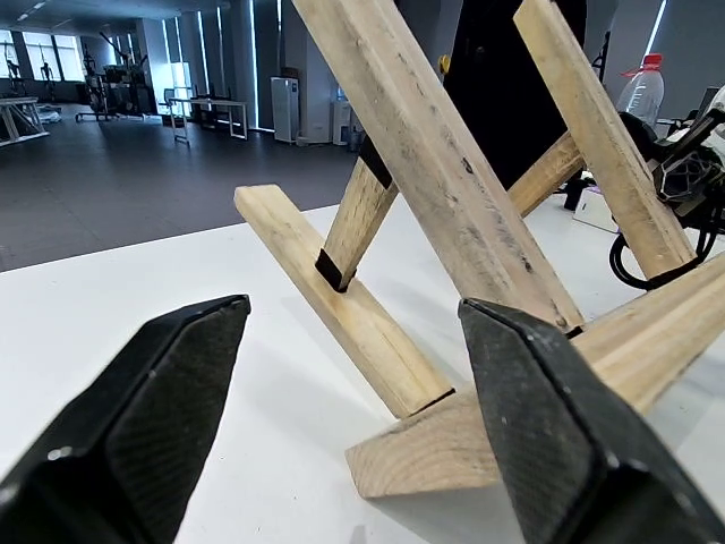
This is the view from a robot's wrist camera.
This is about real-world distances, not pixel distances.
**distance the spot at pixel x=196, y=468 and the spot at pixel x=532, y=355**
7.2cm.

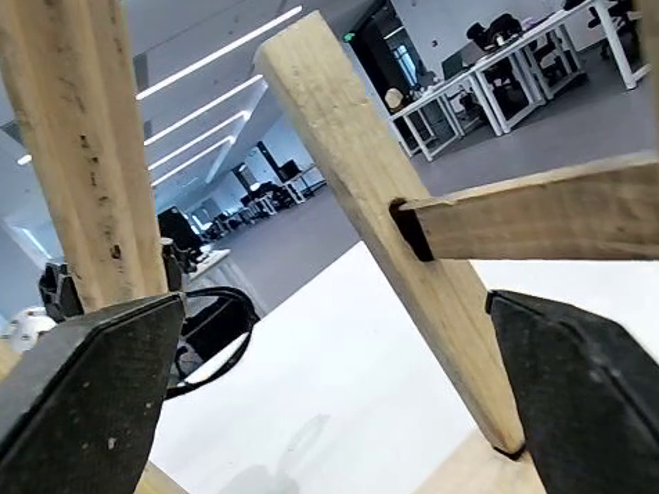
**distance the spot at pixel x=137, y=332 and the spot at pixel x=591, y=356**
7.7cm.

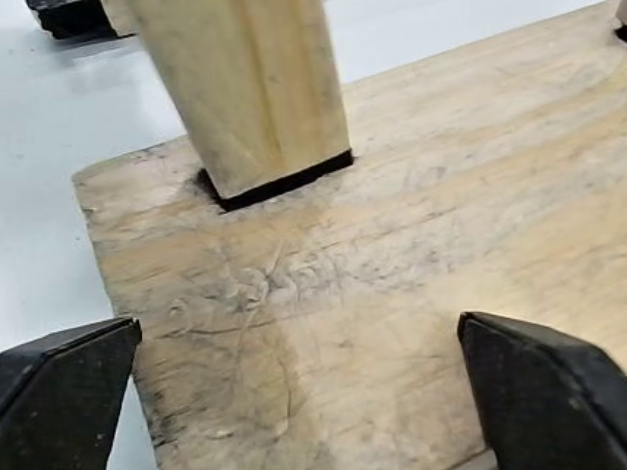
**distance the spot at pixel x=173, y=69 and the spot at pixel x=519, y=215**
9.4cm.

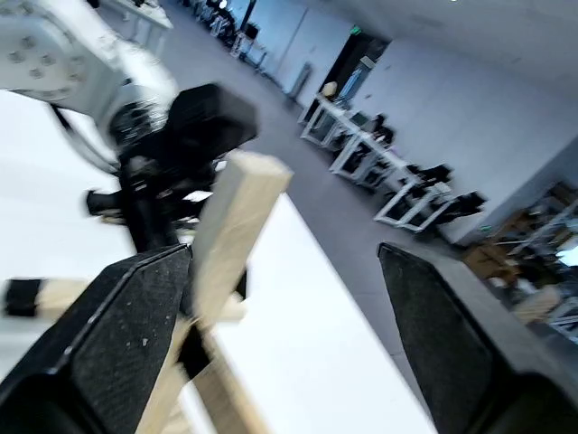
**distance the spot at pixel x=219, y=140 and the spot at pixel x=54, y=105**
14.9cm.

